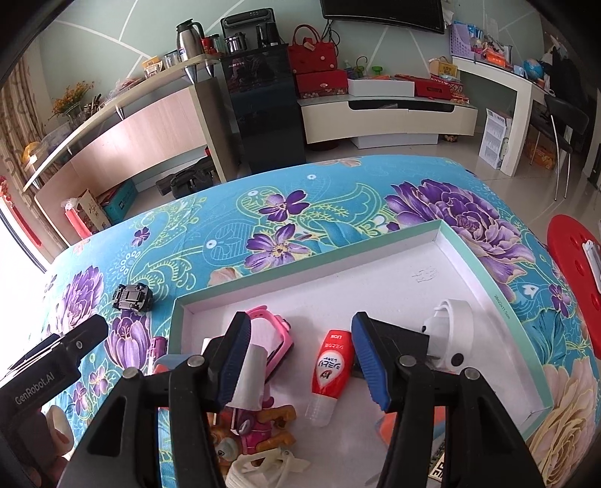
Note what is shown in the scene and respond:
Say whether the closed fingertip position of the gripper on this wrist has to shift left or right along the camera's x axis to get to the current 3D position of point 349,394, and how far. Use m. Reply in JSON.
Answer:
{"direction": "right", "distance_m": 0.037}

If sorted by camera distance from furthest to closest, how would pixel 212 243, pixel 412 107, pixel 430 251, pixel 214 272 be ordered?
pixel 412 107
pixel 212 243
pixel 214 272
pixel 430 251

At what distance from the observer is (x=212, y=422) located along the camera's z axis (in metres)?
0.112

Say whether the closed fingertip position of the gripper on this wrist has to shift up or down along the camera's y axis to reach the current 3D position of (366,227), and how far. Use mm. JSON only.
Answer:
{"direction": "up", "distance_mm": 72}

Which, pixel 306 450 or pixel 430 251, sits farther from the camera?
pixel 430 251

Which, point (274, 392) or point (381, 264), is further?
point (381, 264)

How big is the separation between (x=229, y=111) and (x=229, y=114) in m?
0.023

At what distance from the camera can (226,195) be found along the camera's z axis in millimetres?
341

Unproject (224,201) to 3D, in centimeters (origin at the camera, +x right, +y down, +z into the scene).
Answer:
(-11.5, -8.8, 33.2)

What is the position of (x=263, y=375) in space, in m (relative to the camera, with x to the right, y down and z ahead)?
(-0.022, 0.072, 0.128)

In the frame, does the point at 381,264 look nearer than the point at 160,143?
Yes

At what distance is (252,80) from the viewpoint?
0.827 meters

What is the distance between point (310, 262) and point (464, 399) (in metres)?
0.172

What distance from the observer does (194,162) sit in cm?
139.8

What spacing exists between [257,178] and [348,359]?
309 mm

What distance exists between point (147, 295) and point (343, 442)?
0.248m

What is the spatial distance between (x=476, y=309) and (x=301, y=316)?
0.555 feet

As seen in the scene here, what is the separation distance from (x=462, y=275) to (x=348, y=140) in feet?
4.741

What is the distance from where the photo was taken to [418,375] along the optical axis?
0.063 metres

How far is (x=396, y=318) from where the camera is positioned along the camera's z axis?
182mm

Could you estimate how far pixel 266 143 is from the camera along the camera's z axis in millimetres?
1101

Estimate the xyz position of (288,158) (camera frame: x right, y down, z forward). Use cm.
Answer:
(-6.1, -54.6, 118.2)

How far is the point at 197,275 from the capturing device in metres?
0.254

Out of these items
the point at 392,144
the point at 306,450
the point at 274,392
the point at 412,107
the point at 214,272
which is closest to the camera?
the point at 306,450

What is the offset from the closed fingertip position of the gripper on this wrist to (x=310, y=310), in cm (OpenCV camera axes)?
(0.8, 1.1, 7.4)

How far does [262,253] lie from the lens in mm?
259

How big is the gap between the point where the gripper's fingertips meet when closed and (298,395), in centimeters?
7.4
